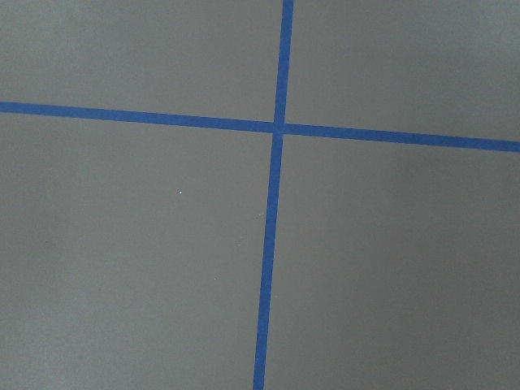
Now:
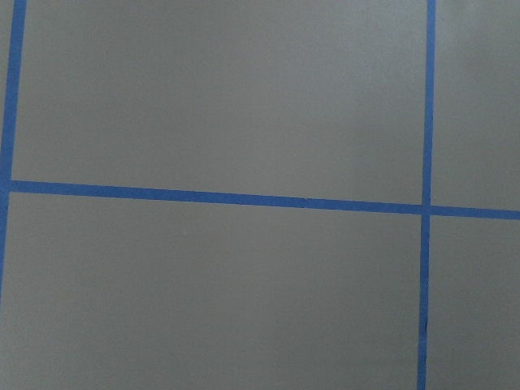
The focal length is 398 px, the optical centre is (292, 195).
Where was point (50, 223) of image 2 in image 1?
[314, 168]
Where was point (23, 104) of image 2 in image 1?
[290, 55]
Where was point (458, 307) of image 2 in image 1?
out of view
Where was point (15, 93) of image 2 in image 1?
[284, 44]
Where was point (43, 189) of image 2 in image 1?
[308, 136]
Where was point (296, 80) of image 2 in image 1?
out of view
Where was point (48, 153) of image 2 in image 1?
[312, 101]
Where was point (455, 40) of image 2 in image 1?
out of view
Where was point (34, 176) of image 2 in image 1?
[300, 123]
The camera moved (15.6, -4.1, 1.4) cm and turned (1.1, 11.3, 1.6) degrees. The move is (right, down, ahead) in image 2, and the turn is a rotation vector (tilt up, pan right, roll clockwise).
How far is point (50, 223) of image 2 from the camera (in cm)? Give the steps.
In image 1: (314, 168)
Lens distortion: small
Without the rotation = (314, 168) rotated by (-1.1, -11.3, -1.6) degrees = (234, 176)
Disparity in x = 234 - 50 = 184 px
Pixels from centre = 234 - 292 = -58 px
Depth = (focal length * move right - pixels from centre * move ahead) / disparity = (398 * 15.6 - (-58) * 1.4) / 184 = (6208.8 - (-81.2)) / 184 = 6290 / 184 = 34.2 cm
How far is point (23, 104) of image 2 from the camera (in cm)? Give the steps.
In image 1: (290, 55)
Lens distortion: small
Without the rotation = (290, 55) rotated by (-1.1, -11.3, -1.6) degrees = (207, 62)
Disparity in x = 207 - 23 = 184 px
Pixels from centre = 207 - 292 = -85 px
Depth = (focal length * move right - pixels from centre * move ahead) / disparity = (398 * 15.6 - (-85) * 1.4) / 184 = (6208.8 - (-119)) / 184 = 6327.8 / 184 = 34.4 cm
